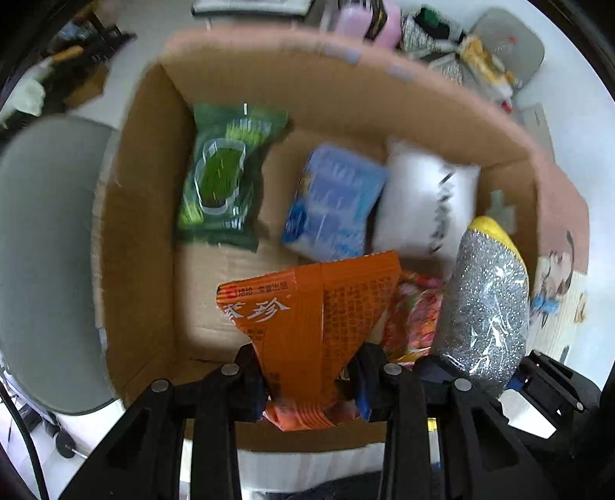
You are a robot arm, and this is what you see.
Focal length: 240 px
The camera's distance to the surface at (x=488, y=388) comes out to three inches.
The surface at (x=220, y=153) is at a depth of seven inches.
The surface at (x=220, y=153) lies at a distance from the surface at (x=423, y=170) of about six inches.
